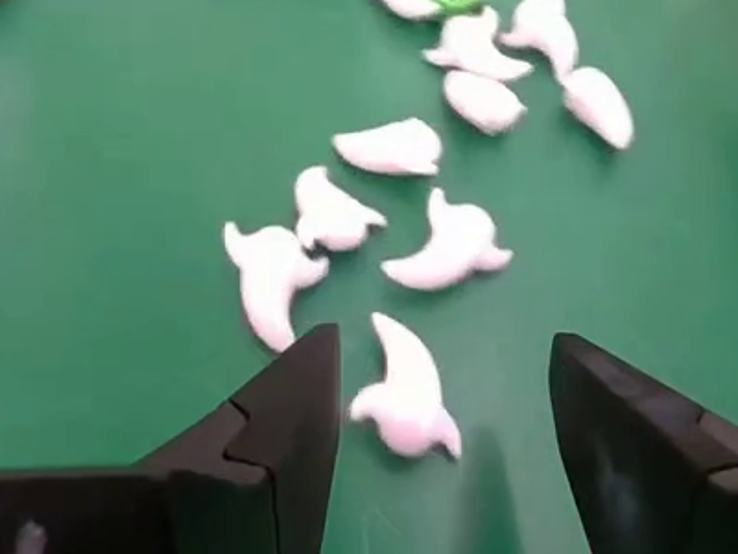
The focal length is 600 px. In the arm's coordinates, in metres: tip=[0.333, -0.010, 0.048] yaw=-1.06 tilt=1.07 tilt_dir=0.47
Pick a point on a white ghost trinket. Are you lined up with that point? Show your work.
White ghost trinket: pixel (406, 392)
Spot straight below the gripper: (430, 426)
Offset right in the picture ≈ -0.005 m
Offset up in the picture ≈ 0.007 m
Picture right, in the arm's axes = (cos(yaw), sin(yaw)) = (cos(-1.06), sin(-1.06)) = (0.489, -0.872)
Picture up, in the arm's axes = (-sin(yaw), cos(yaw)) = (0.872, 0.489)
Move = offset right × picture right + offset up × picture up = -0.005 × (0.489, -0.872) + 0.007 × (0.872, 0.489) = (0.004, 0.008) m
Target = tip + move = (0.333, -0.010) + (0.004, 0.008) = (0.337, -0.002) m
Length of the move = √(0.004² + 0.008²) = 0.009 m
Lined up (within 0.02 m)? 0.009 < 0.02, so yes
